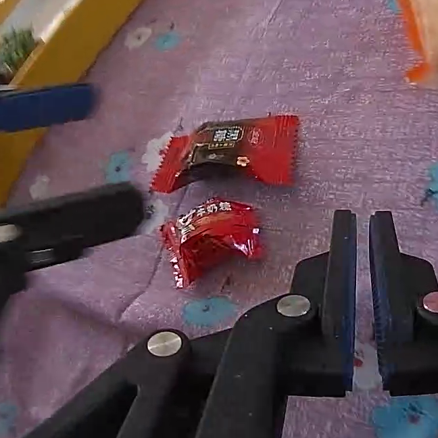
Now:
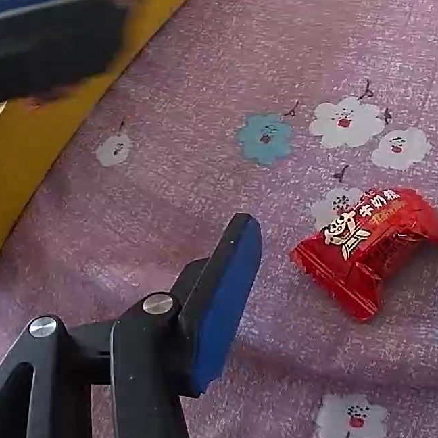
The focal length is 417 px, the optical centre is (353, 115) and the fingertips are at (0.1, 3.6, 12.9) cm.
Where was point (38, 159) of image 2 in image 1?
out of view
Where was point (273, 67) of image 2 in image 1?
[129, 115]
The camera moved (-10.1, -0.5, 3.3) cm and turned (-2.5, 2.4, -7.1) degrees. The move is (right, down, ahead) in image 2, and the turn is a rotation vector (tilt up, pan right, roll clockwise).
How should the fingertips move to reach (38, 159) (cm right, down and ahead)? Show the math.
Match in image 1: out of view, so can't triangulate
Depth by eye ~ 15.0 cm
Right of the camera ~ -14.4 cm
Down from the camera ~ 2.0 cm
From the fingertips = (right, down, depth) - fingertips = (-14.4, 2.0, 15.0) - (0.1, 3.6, 12.9) = (-14.5, -1.6, 2.1) cm
Is that point where the fingertips would close? no
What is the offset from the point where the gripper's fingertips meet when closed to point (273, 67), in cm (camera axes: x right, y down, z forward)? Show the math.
Match in image 1: (129, 115)
Lens distortion: too large to triangulate
Depth by eye ~ 17.5 cm
Right of the camera = (x - centre x) * depth / focal length = (273 - 353) * 17.5 / 417 = -3.4 cm
Down from the camera = (y - centre y) * depth / focal length = (67 - 115) * 17.5 / 417 = -2.0 cm
From the fingertips = (right, down, depth) - fingertips = (-3.4, -2.0, 17.5) - (0.1, 3.6, 12.9) = (-3.5, -5.6, 4.6) cm
Is that point where the fingertips would close? no
